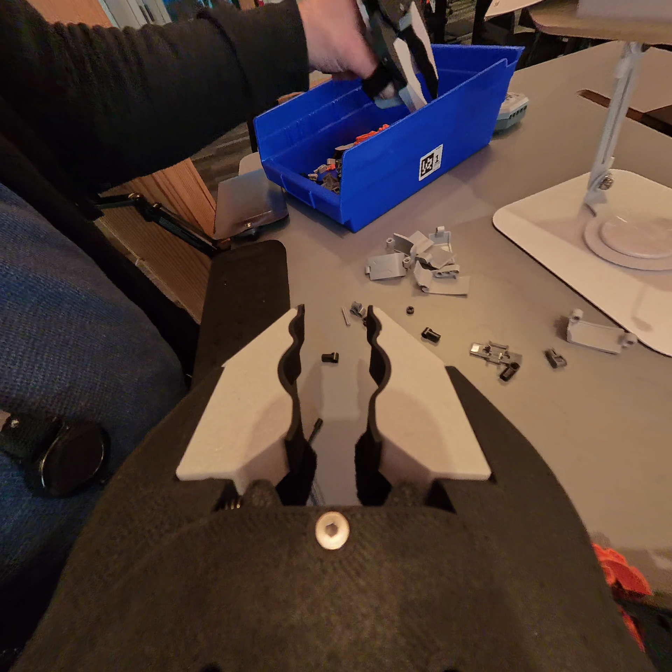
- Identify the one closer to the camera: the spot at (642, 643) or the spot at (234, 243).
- the spot at (642, 643)
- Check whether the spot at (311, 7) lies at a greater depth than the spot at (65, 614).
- yes
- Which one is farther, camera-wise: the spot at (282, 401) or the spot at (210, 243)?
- the spot at (210, 243)
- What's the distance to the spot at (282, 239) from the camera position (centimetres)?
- 39.6 cm
